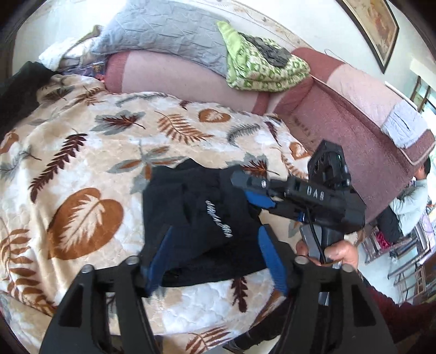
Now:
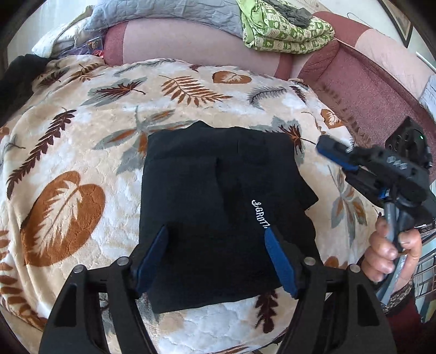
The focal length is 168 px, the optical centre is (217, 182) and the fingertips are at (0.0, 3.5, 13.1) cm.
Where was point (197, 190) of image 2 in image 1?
[191, 207]
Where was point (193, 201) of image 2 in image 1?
[190, 213]
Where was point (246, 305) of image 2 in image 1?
[224, 286]
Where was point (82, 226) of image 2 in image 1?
[106, 229]
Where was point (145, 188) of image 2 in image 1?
[152, 206]
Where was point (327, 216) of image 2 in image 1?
[284, 229]
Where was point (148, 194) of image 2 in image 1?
[154, 210]
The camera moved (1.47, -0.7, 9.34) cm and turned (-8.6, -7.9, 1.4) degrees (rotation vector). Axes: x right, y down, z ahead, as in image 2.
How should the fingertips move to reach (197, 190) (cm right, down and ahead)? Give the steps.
Match in image 1: (191, 207)
Lens distortion: small
With the camera's turn undone = (191, 207) rotated by (8.6, 7.9, -1.4) degrees = (215, 182)
Parallax in x = 215 - 197 = 18 px
Pixels from centre = 215 - 217 = -2 px
Depth = (focal length * move right - pixels from centre * move ahead) / parallax = (168 * 1.47 - (-2) * 9.34) / 18 = (246.96 - (-18.68)) / 18 = 265.64 / 18 = 14.8 cm
Right of the camera = (x - centre x) * depth / focal length = (197 - 217) * 14.8 / 168 = -1.8 cm
Down from the camera = (y - centre y) * depth / focal length = (190 - 182) * 14.8 / 168 = 0.7 cm
From the fingertips = (right, down, depth) - fingertips = (-1.8, 0.7, 14.8) - (0.0, 3.5, 13.1) = (-1.8, -2.8, 1.7) cm
Would closing now pinch that exact spot? no
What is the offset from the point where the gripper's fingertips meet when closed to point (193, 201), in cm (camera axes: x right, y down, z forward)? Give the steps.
Match in image 1: (190, 213)
Lens distortion: small
With the camera's turn undone = (190, 213) rotated by (8.6, 7.9, -1.4) degrees = (214, 188)
Parallax in x = 214 - 193 = 21 px
Pixels from centre = 214 - 217 = -3 px
Depth = (focal length * move right - pixels from centre * move ahead) / parallax = (168 * 1.47 - (-3) * 9.34) / 21 = (246.96 - (-28.02)) / 21 = 274.98 / 21 = 13.1 cm
Right of the camera = (x - centre x) * depth / focal length = (193 - 217) * 13.1 / 168 = -1.9 cm
Down from the camera = (y - centre y) * depth / focal length = (201 - 182) * 13.1 / 168 = 1.5 cm
From the fingertips = (right, down, depth) - fingertips = (-1.9, 1.5, 13.1) - (0.0, 3.5, 13.1) = (-1.9, -2.0, 0.0) cm
Would closing now pinch that exact spot? no
